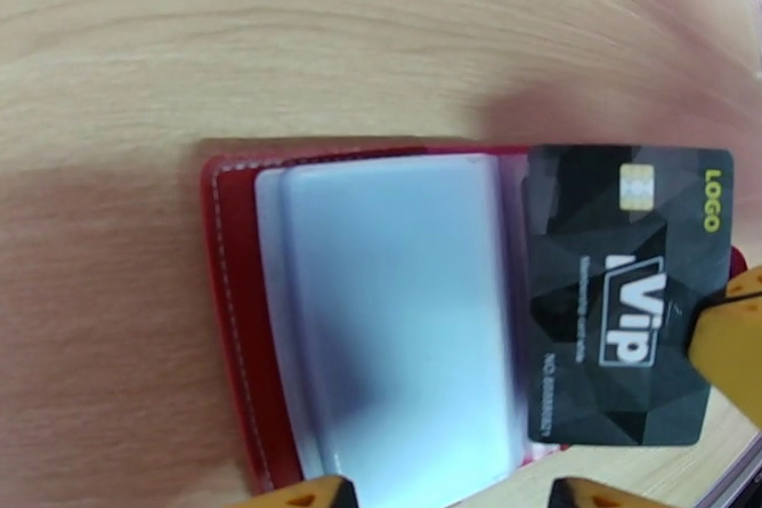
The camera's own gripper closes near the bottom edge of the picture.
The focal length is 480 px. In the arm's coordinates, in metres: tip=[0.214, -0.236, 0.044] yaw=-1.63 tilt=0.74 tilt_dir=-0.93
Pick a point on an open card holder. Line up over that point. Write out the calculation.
Open card holder: at (228, 305)
Spot straight below the gripper: (388, 452)
Error right in the image ≈ -0.037 m
Error up in the image ≈ 0.039 m
Image right, in the arm's axes = (cos(yaw), sin(yaw)) = (cos(-1.63), sin(-1.63)) = (-0.059, -0.998)
Image up, in the arm's axes = (-sin(yaw), cos(yaw)) = (0.998, -0.059)
Move = error right × image right + error up × image up = -0.037 × (-0.059, -0.998) + 0.039 × (0.998, -0.059) = (0.041, 0.035) m
Target = tip + move = (0.214, -0.236) + (0.041, 0.035) = (0.255, -0.201) m
Length of the move = √(0.041² + 0.035²) = 0.054 m
Lined up before moving (within 0.02 m)? 0.054 ≥ 0.02, so no
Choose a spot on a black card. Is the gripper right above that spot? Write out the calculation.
Black card: at (630, 292)
Spot straight below the gripper: (388, 452)
Error right in the image ≈ 0.053 m
Error up in the image ≈ 0.040 m
Image right, in the arm's axes = (cos(yaw), sin(yaw)) = (cos(-1.63), sin(-1.63)) = (-0.059, -0.998)
Image up, in the arm's axes = (-sin(yaw), cos(yaw)) = (0.998, -0.059)
Move = error right × image right + error up × image up = 0.053 × (-0.059, -0.998) + 0.040 × (0.998, -0.059) = (0.037, -0.055) m
Target = tip + move = (0.214, -0.236) + (0.037, -0.055) = (0.251, -0.291) m
Length of the move = √(0.037² + (-0.055)²) = 0.066 m
Lined up (within 0.02 m)? 0.066 ≥ 0.02, so no
